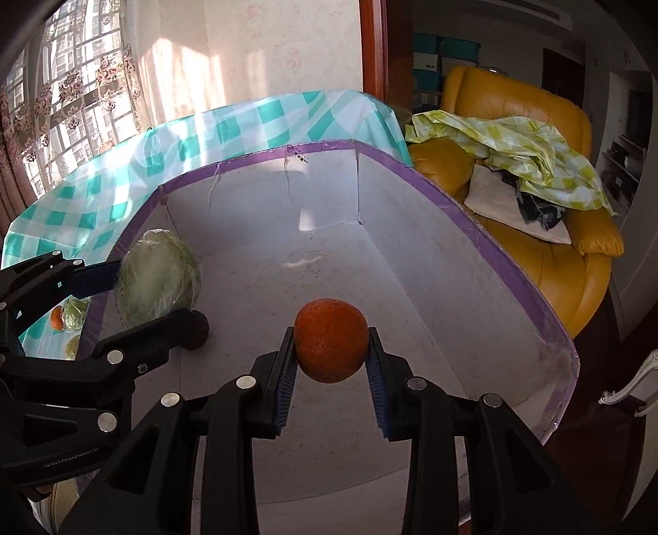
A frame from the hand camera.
Do you think the small orange at pixel [330, 333] or the lime-checked sheet at pixel [522, 145] is closer to the camera?
[A] the small orange [B] the lime-checked sheet
Answer: A
Estimate the small orange at pixel [330, 333]'s real width, not how big it looks in the image.
[A] 1.2 inches [B] 0.6 inches
Answer: A
